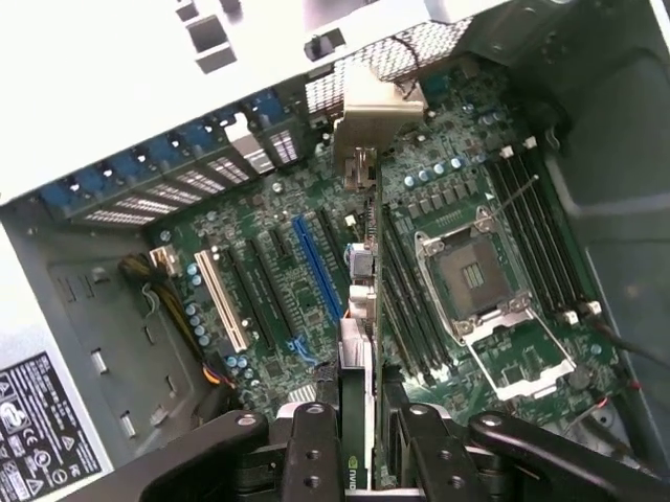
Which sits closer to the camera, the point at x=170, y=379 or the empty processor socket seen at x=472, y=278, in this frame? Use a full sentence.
Measured from the camera, the closer of the point at x=170, y=379 and the empty processor socket seen at x=472, y=278 is the point at x=170, y=379.
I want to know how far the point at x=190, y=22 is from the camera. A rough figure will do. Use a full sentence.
As far as I can tell, the point at x=190, y=22 is 307 mm from the camera.
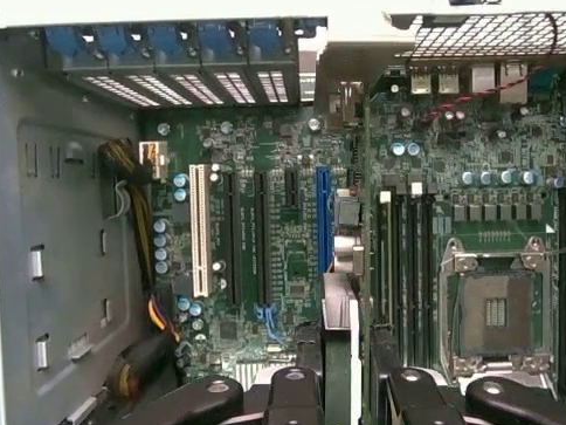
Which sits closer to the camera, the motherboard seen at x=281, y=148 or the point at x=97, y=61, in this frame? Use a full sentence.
Measured from the camera, the closer of the motherboard seen at x=281, y=148 and the point at x=97, y=61 is the point at x=97, y=61.
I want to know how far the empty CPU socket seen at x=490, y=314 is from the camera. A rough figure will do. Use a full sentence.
As far as I can tell, the empty CPU socket seen at x=490, y=314 is 305 mm from the camera.
